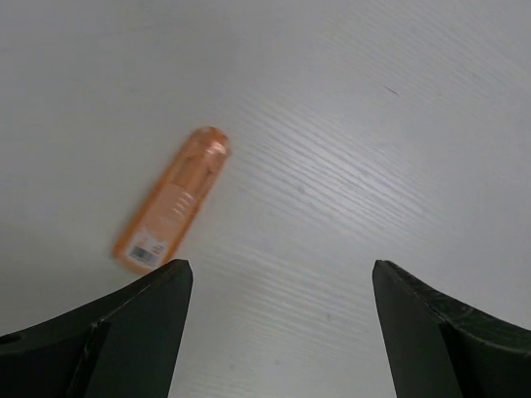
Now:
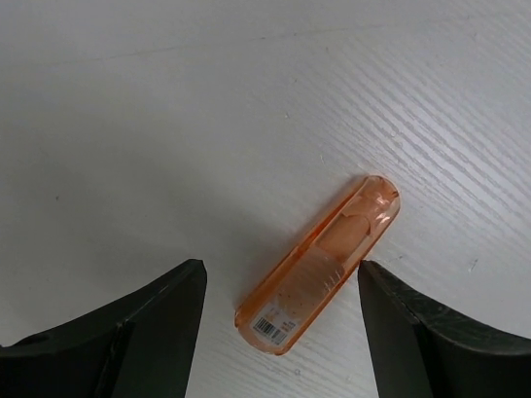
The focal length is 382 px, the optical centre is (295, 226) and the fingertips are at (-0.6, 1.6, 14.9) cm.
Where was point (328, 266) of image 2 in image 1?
[182, 197]
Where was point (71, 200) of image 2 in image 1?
out of view
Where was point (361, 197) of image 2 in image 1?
[198, 142]
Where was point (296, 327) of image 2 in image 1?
[165, 249]
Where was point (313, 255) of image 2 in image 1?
[169, 190]
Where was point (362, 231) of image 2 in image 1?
[205, 168]
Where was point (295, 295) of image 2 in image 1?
[159, 222]
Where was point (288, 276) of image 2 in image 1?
[151, 210]
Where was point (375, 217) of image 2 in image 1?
[213, 156]
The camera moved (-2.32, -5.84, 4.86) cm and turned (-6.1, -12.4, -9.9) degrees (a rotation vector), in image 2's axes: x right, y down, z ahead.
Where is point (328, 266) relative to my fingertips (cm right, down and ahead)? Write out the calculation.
In image 1: (182, 197)
Lens distortion: small
Without the rotation = (182, 197) rotated by (6.1, 12.4, 9.9) degrees = (276, 146)
Disparity in y = 146 - 266 = -120 px
Pixels from centre = 146 - 226 = -80 px
Depth = (focal length × move down - pixels from centre × move ahead) / disparity = (382 × (-5.84) - (-80) × 4.86) / (-120) = (-2230.88 - (-388.8)) / (-120) = -1842.08 / (-120) = 15.4 cm
Right of the camera = (x - centre x) × depth / focal length = (328 - 295) × 15.4 / 382 = 1.3 cm
Down from the camera = (y - centre y) × depth / focal length = (266 - 226) × 15.4 / 382 = 1.6 cm
From the fingertips = (right, down, depth) - fingertips = (1.3, 1.6, 15.4) - (-0.6, 1.6, 14.9) = (1.9, 0.0, 0.5) cm
Between the fingers? yes
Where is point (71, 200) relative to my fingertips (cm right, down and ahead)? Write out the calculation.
In image 1: out of view, so can't triangulate
Estimated depth ≈ 14.8 cm
Right of the camera = (x - centre x) × depth / focal length = (71 - 295) × 14.8 / 382 = -8.7 cm
Down from the camera = (y - centre y) × depth / focal length = (200 - 226) × 14.8 / 382 = -1.0 cm
From the fingertips = (right, down, depth) - fingertips = (-8.7, -1.0, 14.8) - (-0.6, 1.6, 14.9) = (-8.1, -2.6, -0.1) cm
Between the fingers? no
